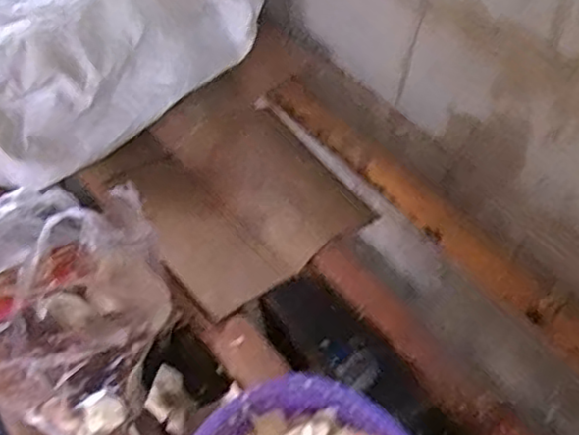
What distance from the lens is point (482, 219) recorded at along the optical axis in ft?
3.255

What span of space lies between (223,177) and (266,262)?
0.139 m

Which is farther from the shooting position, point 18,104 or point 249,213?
point 249,213

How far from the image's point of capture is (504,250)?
97.6 cm

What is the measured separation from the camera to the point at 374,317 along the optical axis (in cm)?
77.5

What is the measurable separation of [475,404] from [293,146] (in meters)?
0.393

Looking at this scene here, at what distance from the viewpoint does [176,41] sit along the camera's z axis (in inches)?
34.51

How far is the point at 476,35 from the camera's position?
0.843 m

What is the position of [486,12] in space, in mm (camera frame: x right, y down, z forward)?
(232, -248, 813)

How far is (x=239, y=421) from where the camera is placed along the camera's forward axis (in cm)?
62.7

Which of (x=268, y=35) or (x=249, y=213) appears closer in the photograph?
(x=249, y=213)

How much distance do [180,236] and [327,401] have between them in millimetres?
270

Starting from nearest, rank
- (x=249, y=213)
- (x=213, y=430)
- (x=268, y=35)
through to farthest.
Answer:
(x=213, y=430), (x=249, y=213), (x=268, y=35)

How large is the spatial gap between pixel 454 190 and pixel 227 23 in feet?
1.325

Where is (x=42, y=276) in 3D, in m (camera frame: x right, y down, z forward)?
(-0.242, 0.057, 0.641)

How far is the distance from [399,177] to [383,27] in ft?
0.710

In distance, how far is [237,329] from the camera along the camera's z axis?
743 millimetres

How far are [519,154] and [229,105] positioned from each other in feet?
1.273

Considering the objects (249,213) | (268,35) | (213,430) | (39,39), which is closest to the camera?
(213,430)

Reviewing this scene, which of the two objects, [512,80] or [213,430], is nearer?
[213,430]

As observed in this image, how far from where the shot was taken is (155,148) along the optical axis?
0.874m

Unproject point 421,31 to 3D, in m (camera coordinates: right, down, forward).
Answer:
(0.173, -0.250, 0.899)

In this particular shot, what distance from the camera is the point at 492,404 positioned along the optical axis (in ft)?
2.417
